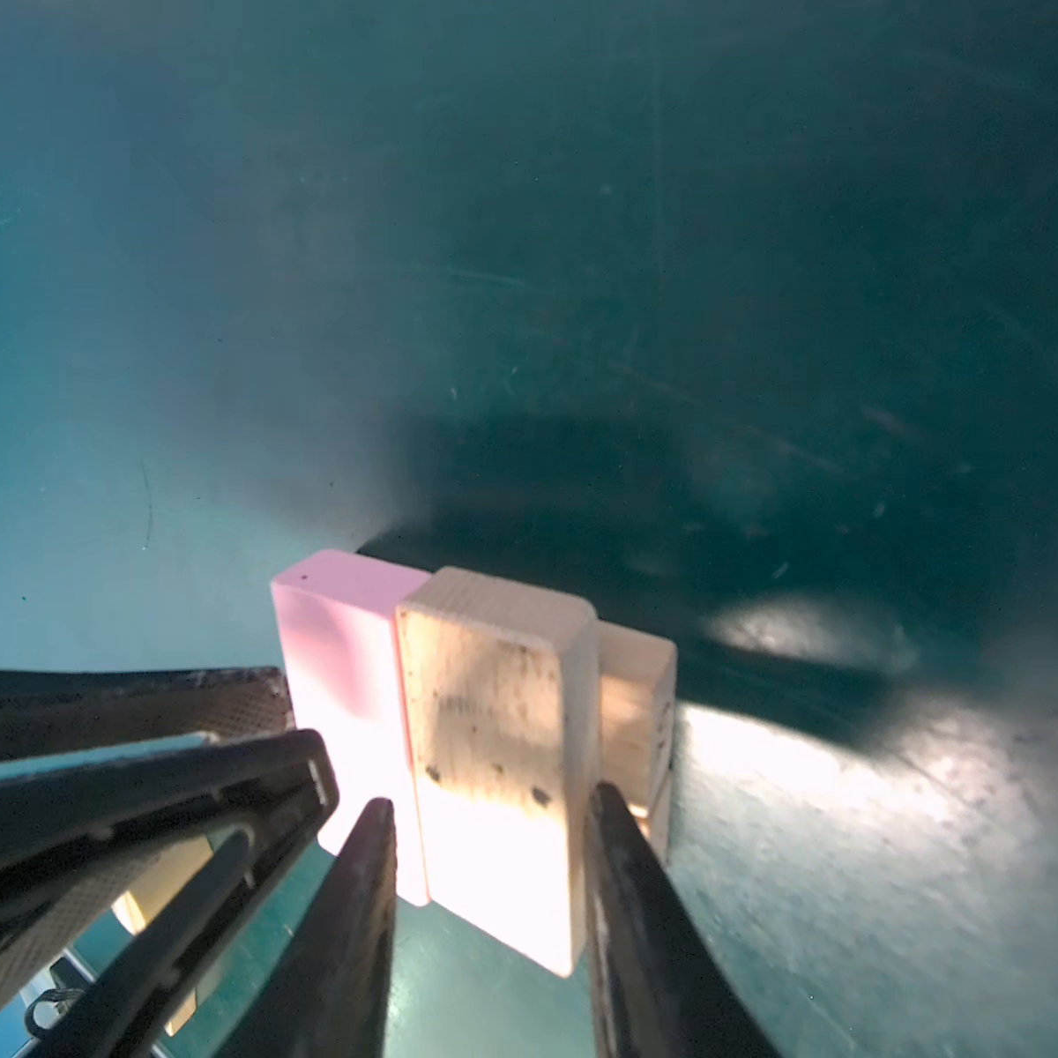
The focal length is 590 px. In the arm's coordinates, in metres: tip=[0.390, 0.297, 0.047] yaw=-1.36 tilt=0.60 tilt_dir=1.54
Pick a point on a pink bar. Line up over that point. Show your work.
Pink bar: at (337, 642)
Going straight down, the gripper lands at: (474, 816)
Gap right in the picture ~ -0.028 m
Gap up in the picture ~ 0.021 m
Picture right, in the arm's axes = (cos(yaw), sin(yaw)) = (cos(-1.36), sin(-1.36)) = (0.209, -0.978)
Picture up, in the arm's axes = (-sin(yaw), cos(yaw)) = (0.978, 0.209)
Move = gap right * picture right + gap up * picture up = -0.028 * (0.209, -0.978) + 0.021 * (0.978, 0.209) = (0.015, 0.032) m
Target = tip + move = (0.390, 0.297) + (0.015, 0.032) = (0.405, 0.329) m
Length of the move = sqrt(0.015**2 + 0.032**2) = 0.035 m
Lined up already (within 0.02 m)? 0.035 >= 0.02, so no
